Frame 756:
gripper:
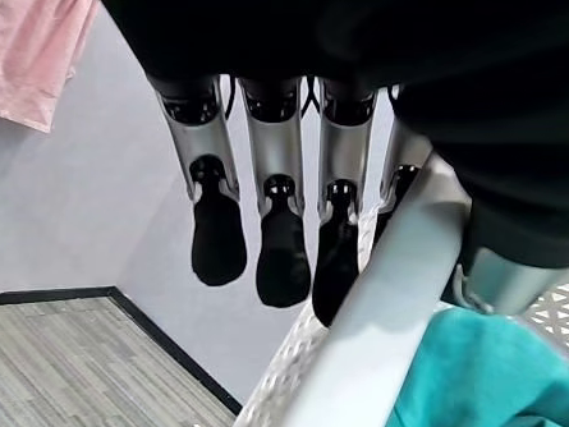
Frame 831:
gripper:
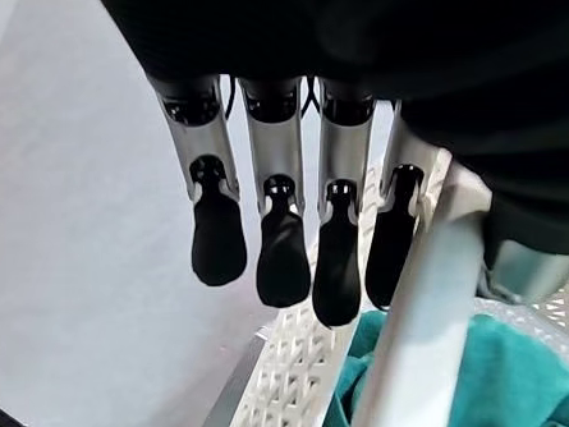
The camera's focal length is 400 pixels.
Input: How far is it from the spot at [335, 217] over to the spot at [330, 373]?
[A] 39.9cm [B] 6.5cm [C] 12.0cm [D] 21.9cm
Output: [B] 6.5cm
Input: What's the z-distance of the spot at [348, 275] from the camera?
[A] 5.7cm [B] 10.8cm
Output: [B] 10.8cm
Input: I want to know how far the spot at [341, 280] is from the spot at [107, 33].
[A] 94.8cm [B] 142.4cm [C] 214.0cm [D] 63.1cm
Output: [A] 94.8cm
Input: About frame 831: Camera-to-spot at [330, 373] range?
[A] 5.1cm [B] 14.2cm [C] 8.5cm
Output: [B] 14.2cm
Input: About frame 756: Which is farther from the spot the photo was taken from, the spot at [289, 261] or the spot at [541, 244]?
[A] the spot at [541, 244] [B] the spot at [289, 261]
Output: [B] the spot at [289, 261]
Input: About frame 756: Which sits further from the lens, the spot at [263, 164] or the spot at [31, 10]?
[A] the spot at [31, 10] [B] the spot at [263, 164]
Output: [A] the spot at [31, 10]
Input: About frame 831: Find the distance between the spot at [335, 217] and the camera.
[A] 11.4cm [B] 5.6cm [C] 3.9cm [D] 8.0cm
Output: [A] 11.4cm
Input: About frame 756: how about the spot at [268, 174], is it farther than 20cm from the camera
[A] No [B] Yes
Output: [A] No
